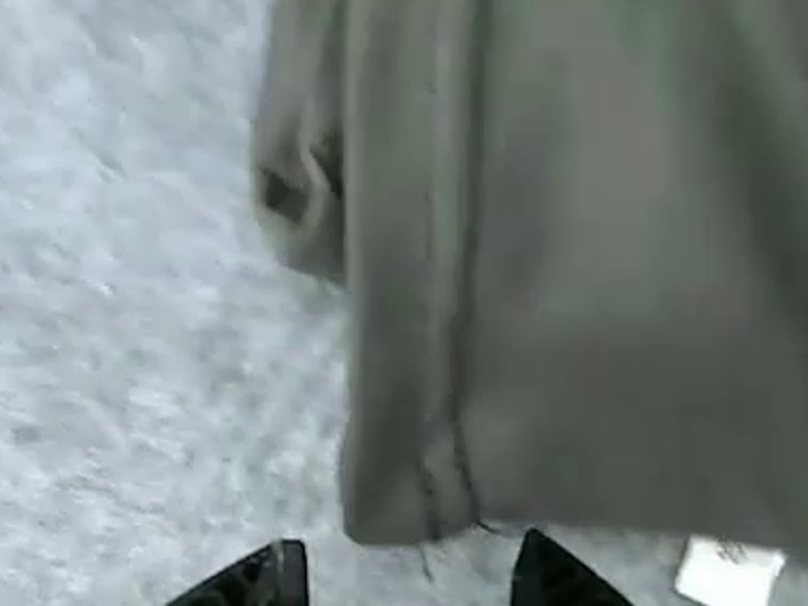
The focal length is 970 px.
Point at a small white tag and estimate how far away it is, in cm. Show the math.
Position in the image: (728, 575)
Edge pixels: (683, 556), (770, 591)
Span in the image = √((770 − 683)² + (591 − 556)²) = 94 px
Physical span ≈ 1.7 cm
Depth = focal length × physical span / span in the image = 970 × 1.7 / 94 = 17.5 cm
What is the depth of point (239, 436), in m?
0.16
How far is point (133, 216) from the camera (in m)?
0.15
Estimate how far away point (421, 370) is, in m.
0.15
